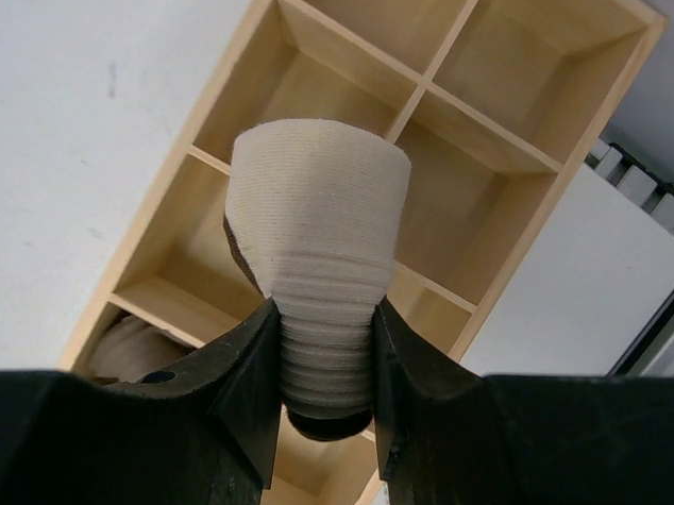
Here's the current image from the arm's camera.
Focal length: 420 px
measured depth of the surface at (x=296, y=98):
0.229m.
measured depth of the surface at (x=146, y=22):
0.224m.
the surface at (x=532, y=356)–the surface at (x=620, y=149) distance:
0.140m.
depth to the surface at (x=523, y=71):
0.230m.
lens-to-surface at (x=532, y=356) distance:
0.250m.
